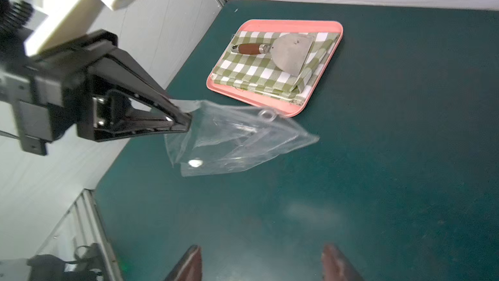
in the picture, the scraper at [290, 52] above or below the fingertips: above
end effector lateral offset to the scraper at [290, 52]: right 71 millimeters
